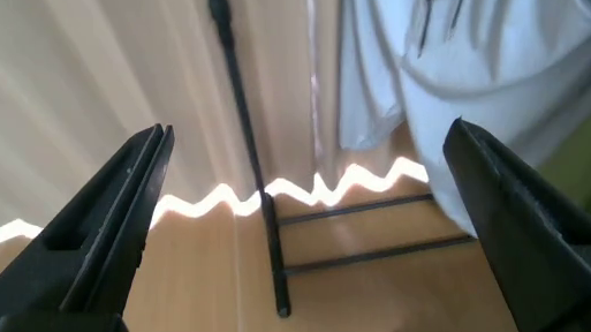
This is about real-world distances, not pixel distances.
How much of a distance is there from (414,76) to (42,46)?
70.7 centimetres

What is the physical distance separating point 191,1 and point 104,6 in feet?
0.514

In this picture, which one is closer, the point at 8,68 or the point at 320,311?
the point at 8,68

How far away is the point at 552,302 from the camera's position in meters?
0.108

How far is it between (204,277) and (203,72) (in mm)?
627

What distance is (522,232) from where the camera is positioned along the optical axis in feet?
0.372

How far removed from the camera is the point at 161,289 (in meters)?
1.082

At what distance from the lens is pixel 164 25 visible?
68.8 centimetres

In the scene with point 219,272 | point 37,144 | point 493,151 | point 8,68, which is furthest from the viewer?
point 219,272

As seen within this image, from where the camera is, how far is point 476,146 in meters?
0.138

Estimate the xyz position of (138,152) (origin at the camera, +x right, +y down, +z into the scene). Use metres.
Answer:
(-0.056, -0.005, 0.130)

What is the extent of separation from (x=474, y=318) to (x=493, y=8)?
0.788 m

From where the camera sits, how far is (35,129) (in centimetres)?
84.1

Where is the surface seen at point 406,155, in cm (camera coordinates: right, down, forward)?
(32.5, -3.4, 111.1)

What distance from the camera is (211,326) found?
1.011 meters

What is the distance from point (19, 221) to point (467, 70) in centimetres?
135.8

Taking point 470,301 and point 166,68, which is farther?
point 470,301

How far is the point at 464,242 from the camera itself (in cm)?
108.4

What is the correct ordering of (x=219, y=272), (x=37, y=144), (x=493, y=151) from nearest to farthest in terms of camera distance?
(x=493, y=151)
(x=37, y=144)
(x=219, y=272)

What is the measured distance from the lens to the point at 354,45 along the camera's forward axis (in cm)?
74.2

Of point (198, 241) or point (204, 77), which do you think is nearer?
point (204, 77)

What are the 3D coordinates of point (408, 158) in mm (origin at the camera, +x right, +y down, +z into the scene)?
(339, -24, 1135)

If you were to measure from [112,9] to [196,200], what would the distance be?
68.1cm
